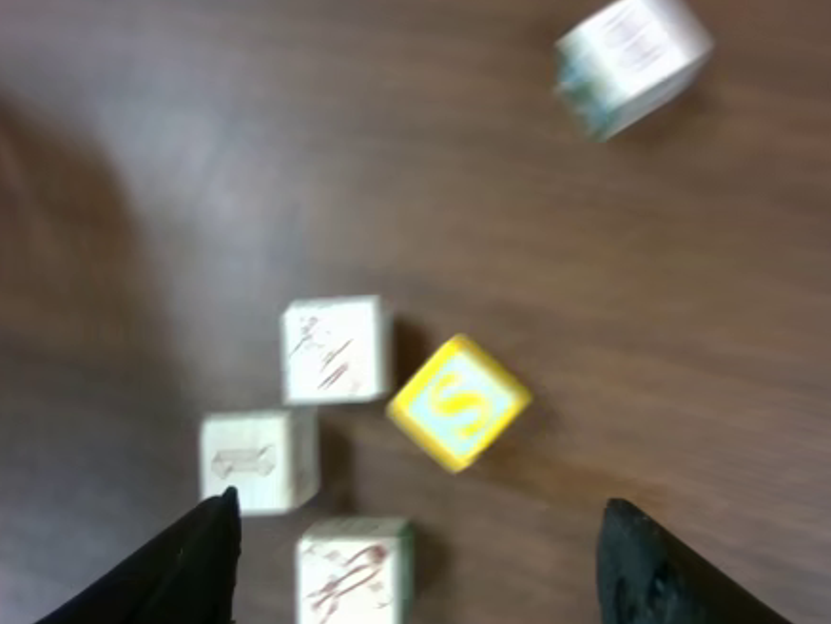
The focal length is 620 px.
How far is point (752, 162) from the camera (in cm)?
21.1
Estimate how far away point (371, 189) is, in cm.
22.6
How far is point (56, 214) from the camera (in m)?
0.241
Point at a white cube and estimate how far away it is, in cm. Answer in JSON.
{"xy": [257, 444], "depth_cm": 19.0}
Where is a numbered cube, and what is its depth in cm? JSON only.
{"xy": [459, 400], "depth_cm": 18.4}
